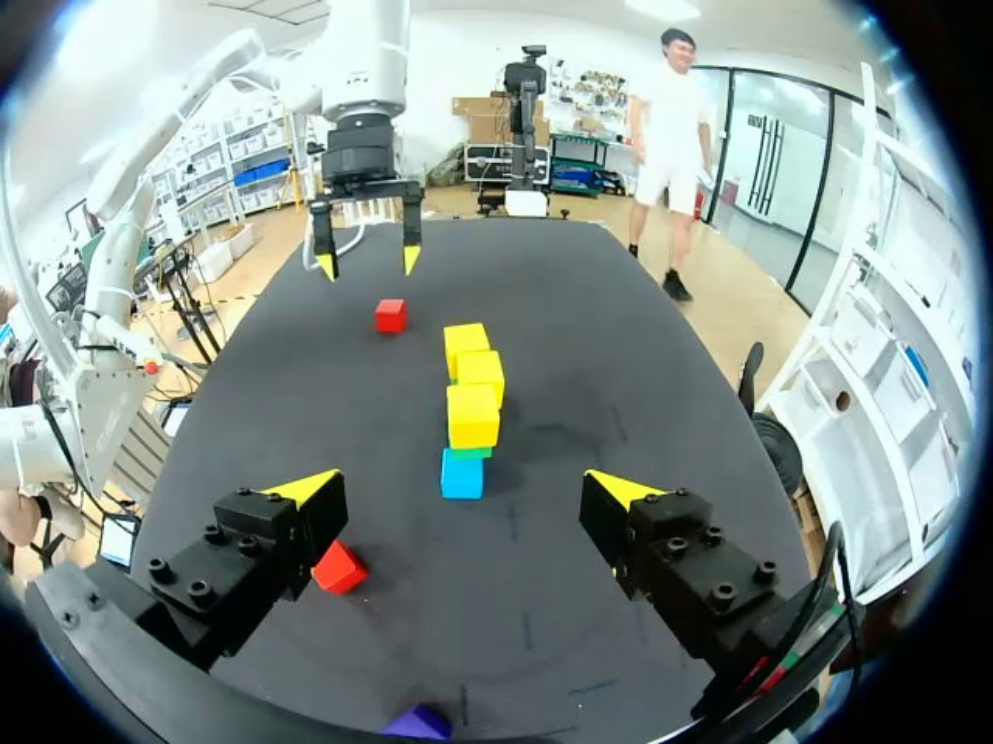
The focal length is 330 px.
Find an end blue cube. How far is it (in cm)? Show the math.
Pixel: (460, 473)
Endpoints: (441, 473), (483, 473)
Apparent size = 483 - 441 = 42 px
Physical size ≈ 3.0 cm
Distance from the camera = focal length × physical size / apparent size = 330 × 3.0 / 42 = 23.6 cm
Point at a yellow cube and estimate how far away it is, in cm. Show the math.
Pixel: (474, 414)
Endpoints: (473, 385), (473, 447)
Apparent size = 447 - 385 = 62 px
Physical size ≈ 3.9 cm
Distance from the camera = focal length × physical size / apparent size = 330 × 3.9 / 62 = 20.8 cm
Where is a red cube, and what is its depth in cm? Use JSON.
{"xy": [339, 572], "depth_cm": 16.7}
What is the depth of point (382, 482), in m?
0.250
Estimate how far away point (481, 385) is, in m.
0.212
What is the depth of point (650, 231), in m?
2.740
